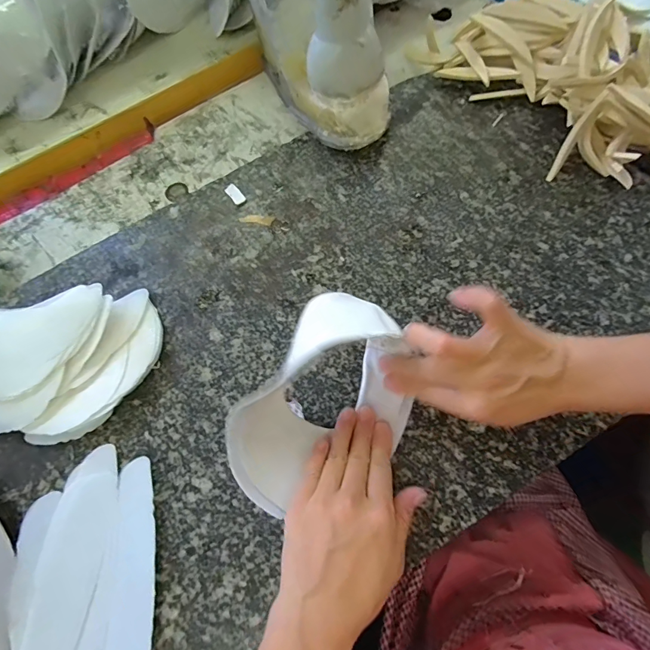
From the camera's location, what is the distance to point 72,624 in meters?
0.270

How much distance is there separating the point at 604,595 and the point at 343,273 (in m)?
0.373

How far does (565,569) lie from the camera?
36.1cm

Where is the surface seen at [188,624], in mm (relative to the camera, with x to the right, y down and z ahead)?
(-96, 211, 272)

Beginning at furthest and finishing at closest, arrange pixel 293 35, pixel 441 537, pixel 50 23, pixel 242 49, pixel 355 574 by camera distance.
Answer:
pixel 242 49
pixel 50 23
pixel 293 35
pixel 441 537
pixel 355 574

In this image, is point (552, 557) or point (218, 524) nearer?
point (218, 524)

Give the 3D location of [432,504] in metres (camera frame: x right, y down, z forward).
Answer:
(0.079, 0.133, 0.285)

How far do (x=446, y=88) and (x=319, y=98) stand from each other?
154mm

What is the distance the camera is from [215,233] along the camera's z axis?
375 millimetres

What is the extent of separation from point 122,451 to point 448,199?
364 millimetres

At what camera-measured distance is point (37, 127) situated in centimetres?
44.6

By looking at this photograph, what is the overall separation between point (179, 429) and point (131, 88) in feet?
1.343

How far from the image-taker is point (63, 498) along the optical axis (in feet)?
0.984

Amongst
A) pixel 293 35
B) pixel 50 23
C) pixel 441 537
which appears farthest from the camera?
pixel 50 23

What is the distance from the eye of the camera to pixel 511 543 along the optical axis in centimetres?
38.2

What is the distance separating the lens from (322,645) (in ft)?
0.686

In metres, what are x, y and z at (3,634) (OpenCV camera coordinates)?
(-0.228, 0.220, 0.273)

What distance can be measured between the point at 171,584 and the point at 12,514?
14.1cm

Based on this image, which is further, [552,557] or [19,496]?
[552,557]

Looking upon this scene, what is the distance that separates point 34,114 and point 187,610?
0.544 metres

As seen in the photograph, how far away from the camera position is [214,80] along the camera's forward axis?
47.4 cm

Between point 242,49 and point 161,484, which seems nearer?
point 161,484

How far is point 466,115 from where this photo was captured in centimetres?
40.2
